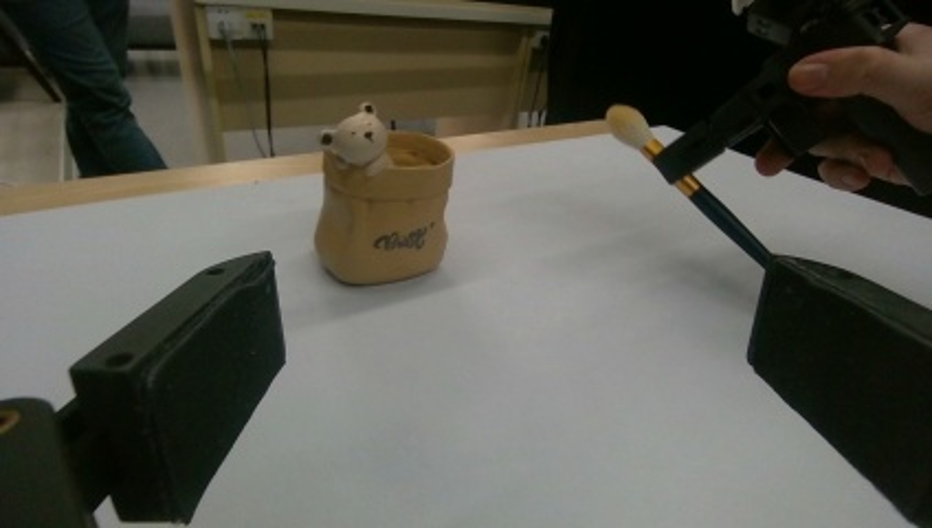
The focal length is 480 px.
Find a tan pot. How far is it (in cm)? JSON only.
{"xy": [379, 236], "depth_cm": 27.6}
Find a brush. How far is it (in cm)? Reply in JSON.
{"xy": [693, 192], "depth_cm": 31.6}
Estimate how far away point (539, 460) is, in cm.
20.6
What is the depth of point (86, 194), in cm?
38.8
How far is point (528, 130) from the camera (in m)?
0.689
